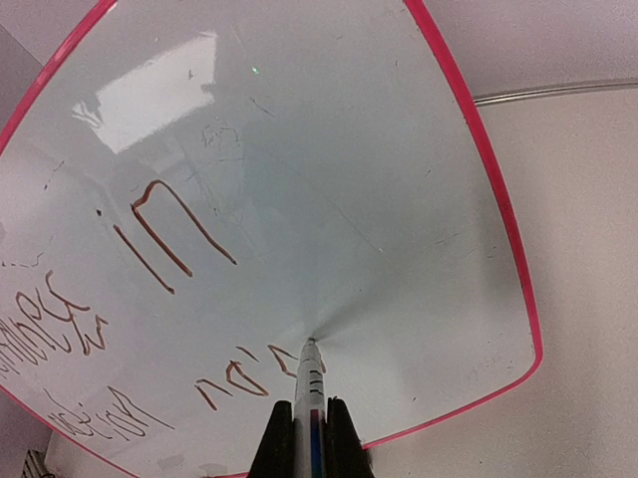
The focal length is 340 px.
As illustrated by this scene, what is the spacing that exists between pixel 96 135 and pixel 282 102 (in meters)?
0.075

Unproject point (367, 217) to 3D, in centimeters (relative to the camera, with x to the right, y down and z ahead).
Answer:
(2.2, -0.9, 13.2)

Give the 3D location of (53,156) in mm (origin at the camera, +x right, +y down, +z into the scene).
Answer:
(-110, -36, 115)

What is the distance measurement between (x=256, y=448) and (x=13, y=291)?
209 millimetres

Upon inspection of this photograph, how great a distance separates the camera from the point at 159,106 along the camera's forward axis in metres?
0.109

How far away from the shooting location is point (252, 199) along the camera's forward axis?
128 millimetres

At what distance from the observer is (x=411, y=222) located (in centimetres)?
13.3

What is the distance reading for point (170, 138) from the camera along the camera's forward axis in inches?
4.54

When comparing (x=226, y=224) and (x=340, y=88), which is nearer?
(x=340, y=88)

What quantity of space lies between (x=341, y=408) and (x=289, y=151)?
0.280 ft

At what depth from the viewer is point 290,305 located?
154 mm

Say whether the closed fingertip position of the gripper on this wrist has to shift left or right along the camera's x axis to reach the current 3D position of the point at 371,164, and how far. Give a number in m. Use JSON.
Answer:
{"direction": "right", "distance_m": 0.019}

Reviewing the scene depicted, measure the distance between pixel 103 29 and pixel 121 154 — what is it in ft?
0.164

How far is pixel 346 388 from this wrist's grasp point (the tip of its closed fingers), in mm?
103

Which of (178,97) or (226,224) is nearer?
(178,97)

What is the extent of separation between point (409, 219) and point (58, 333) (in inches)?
8.32

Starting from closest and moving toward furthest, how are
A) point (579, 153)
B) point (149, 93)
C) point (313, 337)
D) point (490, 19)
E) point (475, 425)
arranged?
point (149, 93)
point (313, 337)
point (475, 425)
point (579, 153)
point (490, 19)

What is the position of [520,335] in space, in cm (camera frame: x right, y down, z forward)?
(12.1, 5.5, 16.9)

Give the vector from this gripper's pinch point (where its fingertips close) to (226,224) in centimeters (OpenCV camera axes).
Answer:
(-3.6, -5.7, 3.9)

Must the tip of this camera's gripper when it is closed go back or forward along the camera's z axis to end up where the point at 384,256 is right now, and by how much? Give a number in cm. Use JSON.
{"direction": "forward", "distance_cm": 4.7}

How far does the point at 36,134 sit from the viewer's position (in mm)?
109

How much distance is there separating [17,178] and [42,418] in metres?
0.273

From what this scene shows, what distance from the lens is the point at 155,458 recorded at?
0.257 meters

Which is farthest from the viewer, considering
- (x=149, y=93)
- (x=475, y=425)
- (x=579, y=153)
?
(x=579, y=153)

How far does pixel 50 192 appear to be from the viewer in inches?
4.85

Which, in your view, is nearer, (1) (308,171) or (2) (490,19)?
(1) (308,171)

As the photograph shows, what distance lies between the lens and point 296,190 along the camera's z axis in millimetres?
126
